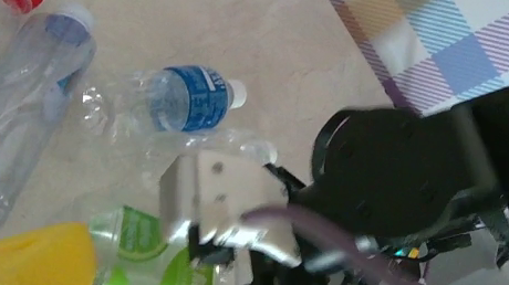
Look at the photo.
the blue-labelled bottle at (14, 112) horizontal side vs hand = left
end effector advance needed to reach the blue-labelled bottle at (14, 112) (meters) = 0.178
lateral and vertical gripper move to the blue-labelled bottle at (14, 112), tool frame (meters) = 0.193 left, then 0.071 down
